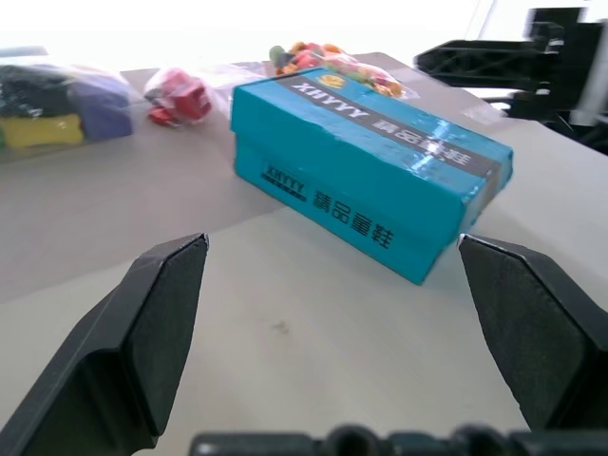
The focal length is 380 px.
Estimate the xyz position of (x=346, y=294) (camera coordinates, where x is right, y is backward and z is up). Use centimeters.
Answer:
(3.4, -29.4, -5.1)

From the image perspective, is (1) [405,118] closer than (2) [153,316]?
No

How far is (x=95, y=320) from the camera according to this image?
6.4 cm

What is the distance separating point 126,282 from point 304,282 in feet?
0.758

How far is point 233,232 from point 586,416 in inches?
11.43

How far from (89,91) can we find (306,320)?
31.7 cm

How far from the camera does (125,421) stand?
65 mm

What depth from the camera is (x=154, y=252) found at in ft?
0.265

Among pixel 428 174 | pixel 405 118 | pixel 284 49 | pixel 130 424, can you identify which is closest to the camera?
pixel 130 424

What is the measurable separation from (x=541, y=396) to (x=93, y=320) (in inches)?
3.24

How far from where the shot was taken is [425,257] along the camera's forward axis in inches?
11.74

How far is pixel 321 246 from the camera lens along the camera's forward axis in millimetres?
334

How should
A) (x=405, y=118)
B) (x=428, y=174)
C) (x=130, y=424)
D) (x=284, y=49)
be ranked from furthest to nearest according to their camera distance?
1. (x=284, y=49)
2. (x=405, y=118)
3. (x=428, y=174)
4. (x=130, y=424)

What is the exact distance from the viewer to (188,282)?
0.283ft

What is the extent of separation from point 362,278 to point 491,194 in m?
0.138

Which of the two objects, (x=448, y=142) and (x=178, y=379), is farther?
(x=448, y=142)

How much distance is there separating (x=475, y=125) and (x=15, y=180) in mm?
648

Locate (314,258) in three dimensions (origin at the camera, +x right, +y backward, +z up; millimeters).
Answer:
(11, -320, -24)

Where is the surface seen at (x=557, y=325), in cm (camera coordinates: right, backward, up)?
(4.5, -6.6, -1.7)

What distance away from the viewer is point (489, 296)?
0.285 ft

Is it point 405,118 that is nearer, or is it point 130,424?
point 130,424

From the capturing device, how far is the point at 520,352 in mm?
75

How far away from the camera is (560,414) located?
0.212 ft
